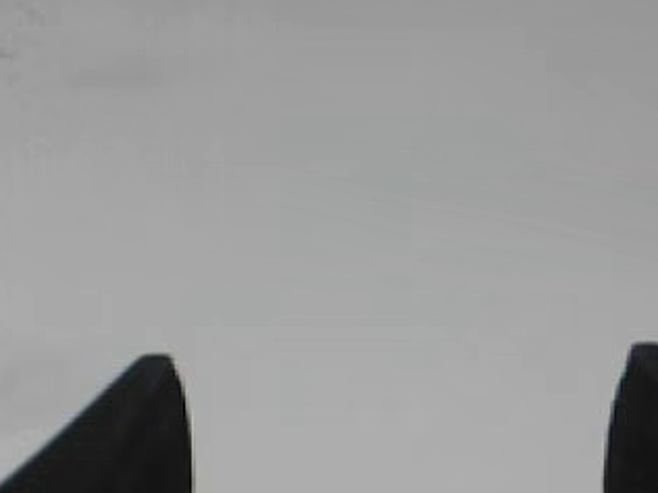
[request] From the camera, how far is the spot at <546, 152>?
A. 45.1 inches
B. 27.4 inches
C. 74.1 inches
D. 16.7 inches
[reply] D.
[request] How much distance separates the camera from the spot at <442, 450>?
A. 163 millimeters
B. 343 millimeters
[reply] B.
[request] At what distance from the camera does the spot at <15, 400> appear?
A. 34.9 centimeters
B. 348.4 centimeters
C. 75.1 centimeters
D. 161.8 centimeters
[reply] A.
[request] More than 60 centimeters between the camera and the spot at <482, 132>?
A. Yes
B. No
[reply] B.
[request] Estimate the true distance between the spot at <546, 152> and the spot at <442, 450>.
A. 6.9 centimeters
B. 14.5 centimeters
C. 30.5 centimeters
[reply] B.
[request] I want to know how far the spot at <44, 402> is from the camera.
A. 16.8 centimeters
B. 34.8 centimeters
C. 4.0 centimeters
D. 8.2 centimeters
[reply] B.
